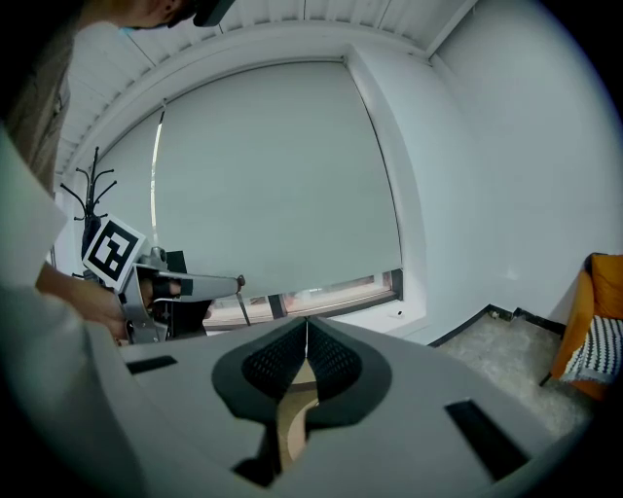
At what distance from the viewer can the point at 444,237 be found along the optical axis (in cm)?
71.4

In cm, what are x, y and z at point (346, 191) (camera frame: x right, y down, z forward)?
(22.0, -34.5, 85.9)

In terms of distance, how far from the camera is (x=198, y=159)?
791 mm

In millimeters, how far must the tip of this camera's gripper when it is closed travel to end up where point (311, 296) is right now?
1248

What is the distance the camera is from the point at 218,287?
16.7 cm

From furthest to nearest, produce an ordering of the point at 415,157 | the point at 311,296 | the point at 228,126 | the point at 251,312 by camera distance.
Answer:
the point at 311,296 > the point at 251,312 > the point at 228,126 > the point at 415,157

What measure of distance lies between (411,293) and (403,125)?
1094 millimetres

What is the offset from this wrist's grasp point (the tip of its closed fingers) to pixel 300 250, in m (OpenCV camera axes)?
(-0.052, -0.033, 0.758)

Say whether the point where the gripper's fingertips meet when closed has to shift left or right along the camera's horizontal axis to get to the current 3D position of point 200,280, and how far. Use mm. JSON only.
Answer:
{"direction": "left", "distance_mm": 123}

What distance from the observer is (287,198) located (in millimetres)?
843

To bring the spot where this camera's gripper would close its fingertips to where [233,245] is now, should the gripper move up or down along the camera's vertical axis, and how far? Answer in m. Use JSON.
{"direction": "up", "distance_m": 0.062}

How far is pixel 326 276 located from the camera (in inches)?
34.76

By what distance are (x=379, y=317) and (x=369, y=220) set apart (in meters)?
0.647

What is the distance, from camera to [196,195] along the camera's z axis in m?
0.809

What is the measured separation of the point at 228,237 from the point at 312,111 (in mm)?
1036

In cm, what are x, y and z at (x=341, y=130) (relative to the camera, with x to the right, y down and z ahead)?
(20.9, -78.8, 83.5)

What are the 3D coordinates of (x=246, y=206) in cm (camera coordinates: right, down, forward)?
(-38.3, -24.4, 83.3)

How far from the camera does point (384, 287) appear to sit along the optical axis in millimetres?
1183

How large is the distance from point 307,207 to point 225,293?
29.31 inches

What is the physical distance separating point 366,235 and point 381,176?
16.39 inches

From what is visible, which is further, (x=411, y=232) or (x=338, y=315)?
(x=338, y=315)

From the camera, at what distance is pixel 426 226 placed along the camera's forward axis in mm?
701

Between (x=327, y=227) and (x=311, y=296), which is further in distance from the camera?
(x=311, y=296)

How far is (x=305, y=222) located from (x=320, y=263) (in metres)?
0.260

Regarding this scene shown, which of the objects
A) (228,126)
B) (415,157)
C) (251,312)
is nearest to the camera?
(415,157)

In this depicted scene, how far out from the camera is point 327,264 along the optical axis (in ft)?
2.882
